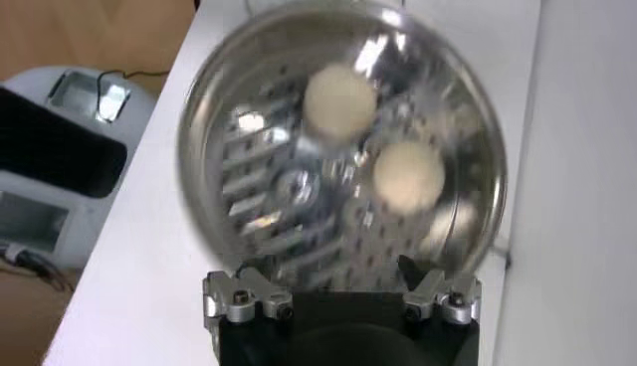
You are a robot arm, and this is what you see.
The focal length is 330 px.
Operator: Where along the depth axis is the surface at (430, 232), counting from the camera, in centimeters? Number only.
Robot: 35
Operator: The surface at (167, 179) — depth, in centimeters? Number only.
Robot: 46
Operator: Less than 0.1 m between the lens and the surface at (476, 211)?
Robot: No
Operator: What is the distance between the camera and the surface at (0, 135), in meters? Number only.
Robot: 0.67
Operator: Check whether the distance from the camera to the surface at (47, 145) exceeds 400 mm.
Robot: Yes
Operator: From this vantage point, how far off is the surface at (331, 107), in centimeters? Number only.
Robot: 33
